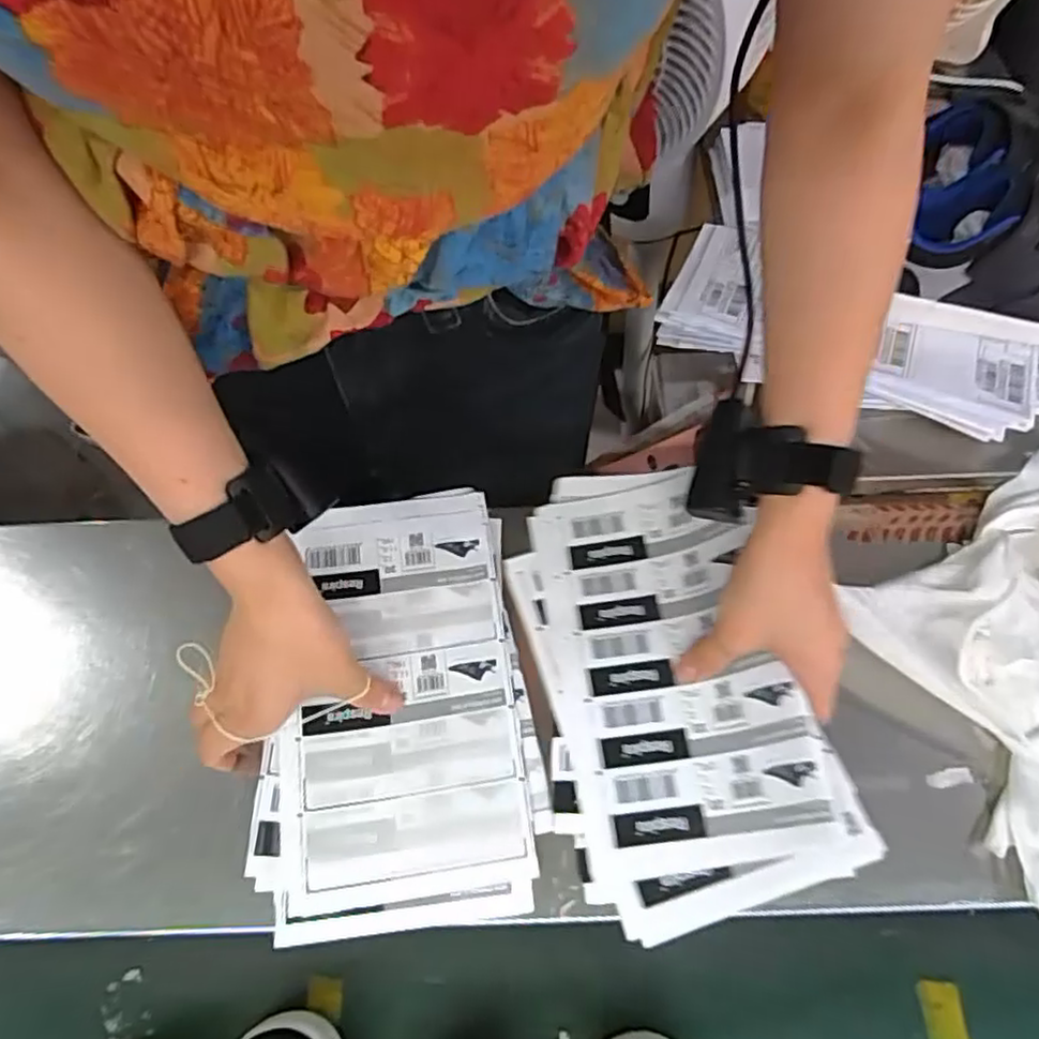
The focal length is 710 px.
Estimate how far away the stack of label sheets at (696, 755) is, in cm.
43.1
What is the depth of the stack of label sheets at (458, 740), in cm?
44.7
